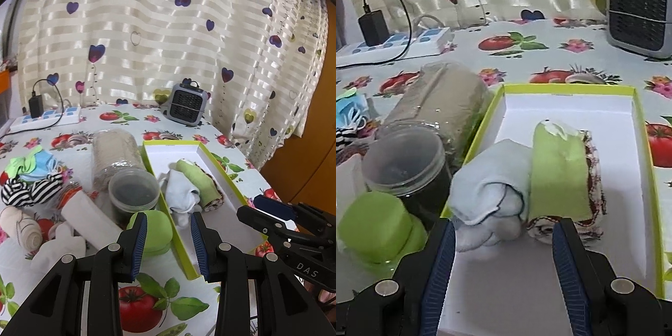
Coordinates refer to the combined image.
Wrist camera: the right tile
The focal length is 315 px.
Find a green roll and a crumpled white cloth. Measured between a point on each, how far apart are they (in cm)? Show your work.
Green roll: at (561, 168), depth ≈ 22.8 cm
Crumpled white cloth: at (492, 188), depth ≈ 21.4 cm
Offset in the image plane ≈ 5.2 cm
Depth offset = 22.8 - 21.4 = 1.4 cm
Straight-line distance = √(offset in the image plane² + depth offset²) = √(5.2² + 1.4²) = 5.4 cm
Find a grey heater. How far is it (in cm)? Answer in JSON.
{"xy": [643, 17], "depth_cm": 38.7}
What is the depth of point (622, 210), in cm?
23.8
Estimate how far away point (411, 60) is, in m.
0.542
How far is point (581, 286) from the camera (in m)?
0.080
